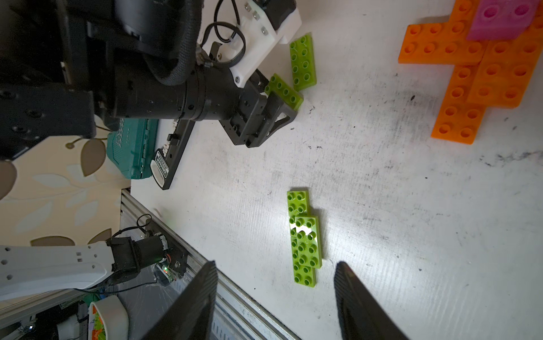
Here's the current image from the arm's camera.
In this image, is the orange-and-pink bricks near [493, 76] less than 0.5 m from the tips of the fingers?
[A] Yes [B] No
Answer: [A] Yes
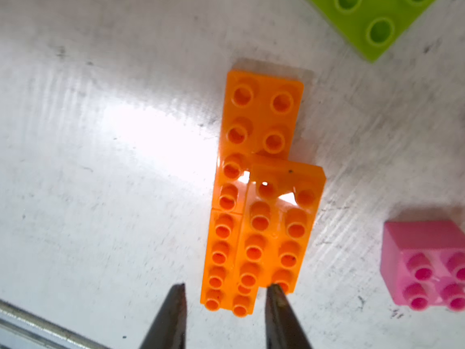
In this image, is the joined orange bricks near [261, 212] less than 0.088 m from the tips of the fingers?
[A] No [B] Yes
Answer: [B] Yes
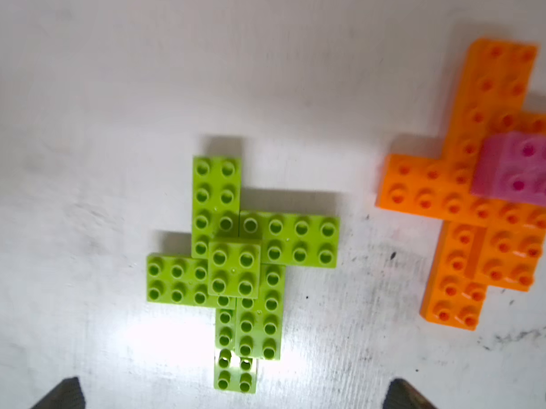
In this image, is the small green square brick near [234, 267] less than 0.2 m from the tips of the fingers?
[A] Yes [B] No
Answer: [A] Yes
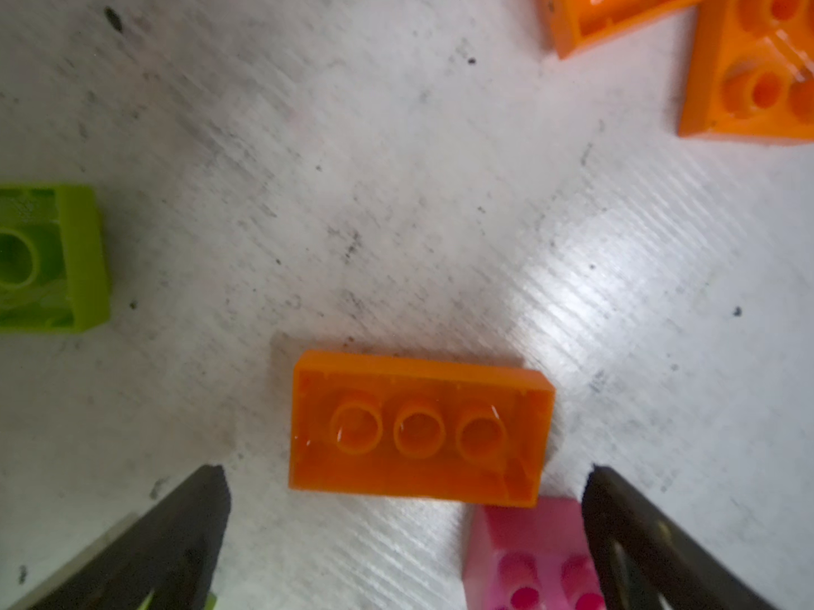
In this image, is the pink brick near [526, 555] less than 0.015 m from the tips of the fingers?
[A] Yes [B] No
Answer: [B] No
